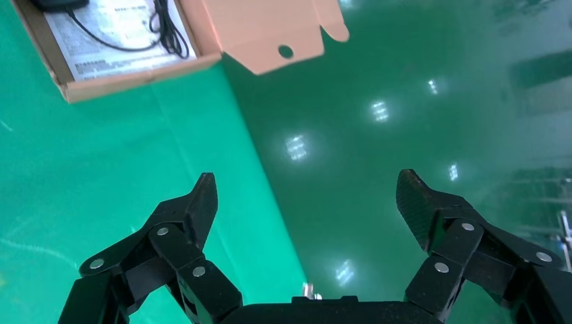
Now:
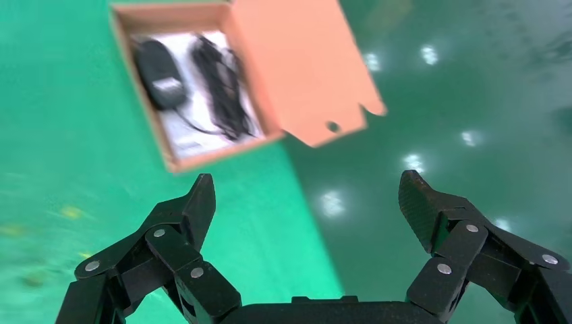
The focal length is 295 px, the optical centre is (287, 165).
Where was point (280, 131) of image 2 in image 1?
[220, 53]
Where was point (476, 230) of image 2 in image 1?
on the gripper
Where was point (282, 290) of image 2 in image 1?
[221, 244]
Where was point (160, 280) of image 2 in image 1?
on the gripper
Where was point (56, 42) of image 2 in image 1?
out of view
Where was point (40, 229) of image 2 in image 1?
out of view
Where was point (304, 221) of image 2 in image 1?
[249, 166]
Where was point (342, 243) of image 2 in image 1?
[292, 191]
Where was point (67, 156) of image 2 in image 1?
out of view
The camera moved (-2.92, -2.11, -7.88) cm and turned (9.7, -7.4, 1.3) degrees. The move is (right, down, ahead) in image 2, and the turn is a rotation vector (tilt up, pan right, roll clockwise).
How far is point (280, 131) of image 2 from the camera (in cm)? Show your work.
Same point in image 1: (220, 53)
Lens distortion: small
With the camera's turn undone = (220, 53) rotated by (-9.7, 7.4, -1.3) degrees = (260, 110)
Shift in y = 110 − 131 = -21 px
Pixels from centre = 110 − 165 = -55 px
Depth = (focal length × move down − pixels from centre × move ahead) / shift = (295 × (-2.11) − (-55) × (-7.88)) / (-21) = (-622.45 − 433.4) / (-21) = -1055.85 / (-21) = 50.3 cm
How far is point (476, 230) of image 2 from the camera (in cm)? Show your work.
Same point in image 1: it moves with the camera, so can't triangulate
Depth ≈ 9.7 cm
